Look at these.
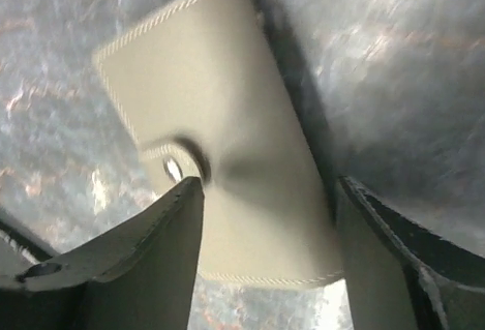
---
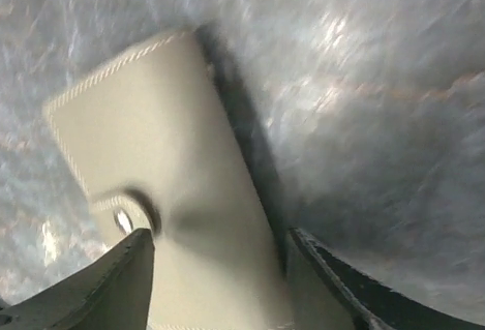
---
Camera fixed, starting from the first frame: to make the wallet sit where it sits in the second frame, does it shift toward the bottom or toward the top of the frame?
toward the bottom
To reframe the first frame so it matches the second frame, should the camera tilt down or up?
up
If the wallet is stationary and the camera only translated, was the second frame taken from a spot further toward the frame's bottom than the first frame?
no
